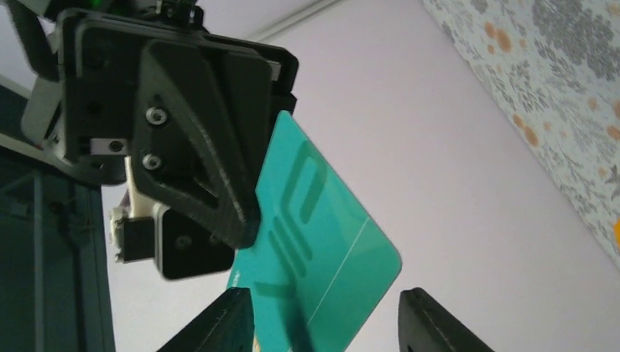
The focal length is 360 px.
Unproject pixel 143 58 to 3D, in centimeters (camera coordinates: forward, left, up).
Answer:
(13.2, 6.0, 4.2)

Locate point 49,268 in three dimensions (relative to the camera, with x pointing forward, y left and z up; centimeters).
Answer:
(215.4, 152.9, -54.2)

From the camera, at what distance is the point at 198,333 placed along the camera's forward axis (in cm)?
6.7

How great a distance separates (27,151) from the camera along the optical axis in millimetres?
2116

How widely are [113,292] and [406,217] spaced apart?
0.691 m

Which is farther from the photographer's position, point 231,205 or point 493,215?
point 493,215

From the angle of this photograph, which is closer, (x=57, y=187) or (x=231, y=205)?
(x=231, y=205)

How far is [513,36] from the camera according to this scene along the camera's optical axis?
54.8 cm

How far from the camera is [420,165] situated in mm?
719

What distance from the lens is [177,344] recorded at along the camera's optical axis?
63 mm

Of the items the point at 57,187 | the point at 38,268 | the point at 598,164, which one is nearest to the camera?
the point at 598,164

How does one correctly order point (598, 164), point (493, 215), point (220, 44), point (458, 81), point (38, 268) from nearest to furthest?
point (220, 44)
point (598, 164)
point (493, 215)
point (458, 81)
point (38, 268)

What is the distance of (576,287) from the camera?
571mm

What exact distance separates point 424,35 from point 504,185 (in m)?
0.392

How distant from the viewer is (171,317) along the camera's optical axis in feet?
2.582

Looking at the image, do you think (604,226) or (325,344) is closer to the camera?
(325,344)

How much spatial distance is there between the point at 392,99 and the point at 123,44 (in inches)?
28.06

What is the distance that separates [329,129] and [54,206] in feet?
7.465

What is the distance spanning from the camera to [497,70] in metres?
0.648

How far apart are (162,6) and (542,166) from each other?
27.03 inches

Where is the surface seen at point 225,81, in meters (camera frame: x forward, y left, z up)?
(0.140, 0.032, 0.036)

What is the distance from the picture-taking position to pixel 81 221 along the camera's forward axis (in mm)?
2399

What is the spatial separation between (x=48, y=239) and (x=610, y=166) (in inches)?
104.98
